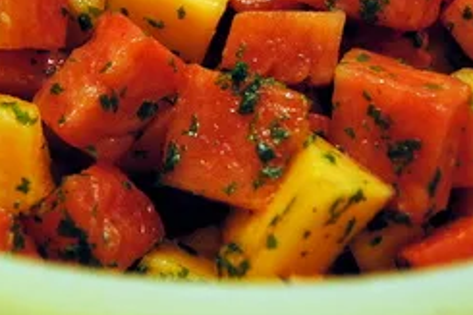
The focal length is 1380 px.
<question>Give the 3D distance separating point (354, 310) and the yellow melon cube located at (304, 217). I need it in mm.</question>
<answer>About 61 mm</answer>
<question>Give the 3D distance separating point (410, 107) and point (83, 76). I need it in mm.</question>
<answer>About 69 mm</answer>
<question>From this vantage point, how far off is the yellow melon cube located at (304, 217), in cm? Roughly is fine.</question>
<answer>About 27 cm</answer>
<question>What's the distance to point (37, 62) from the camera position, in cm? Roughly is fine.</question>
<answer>About 31 cm</answer>
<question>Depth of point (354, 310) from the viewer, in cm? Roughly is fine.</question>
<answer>About 21 cm</answer>
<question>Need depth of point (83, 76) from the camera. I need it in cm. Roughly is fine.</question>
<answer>About 29 cm</answer>
